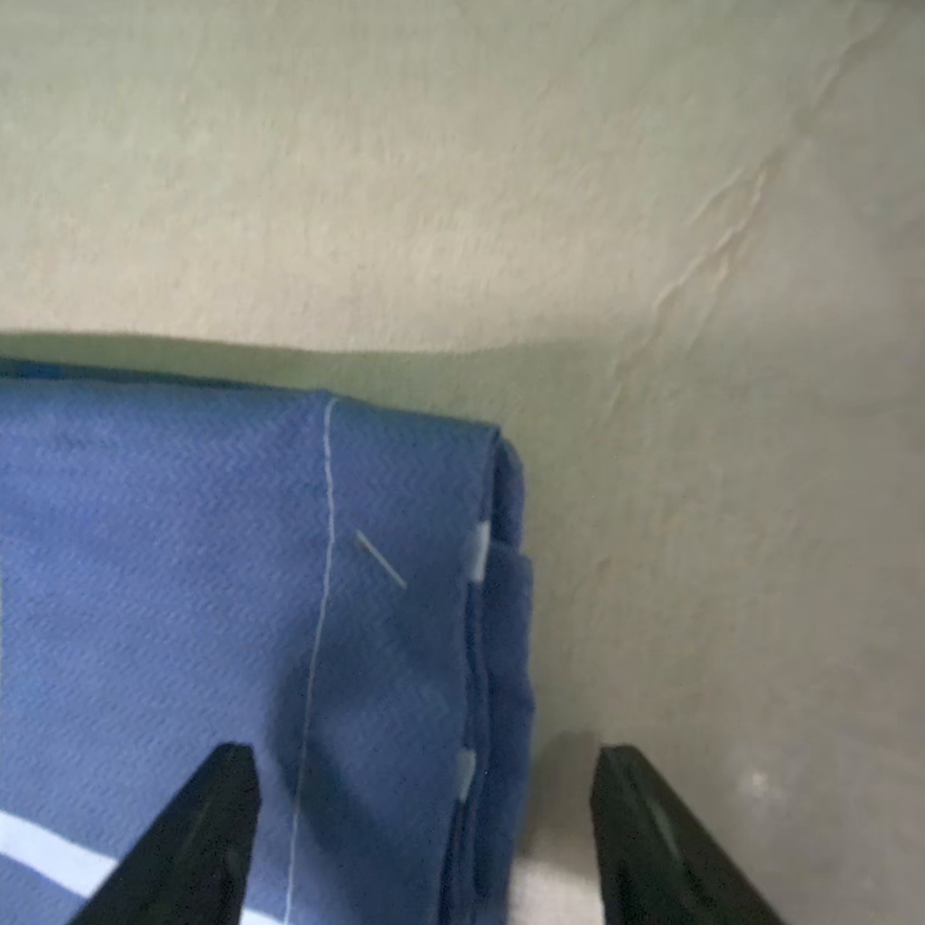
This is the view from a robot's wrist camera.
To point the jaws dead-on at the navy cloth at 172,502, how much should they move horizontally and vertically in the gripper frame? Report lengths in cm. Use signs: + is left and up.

4.2, 3.5

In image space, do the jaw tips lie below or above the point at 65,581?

below

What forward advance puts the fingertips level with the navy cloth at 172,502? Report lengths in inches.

0.9

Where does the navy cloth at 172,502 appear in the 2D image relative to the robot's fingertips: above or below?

above

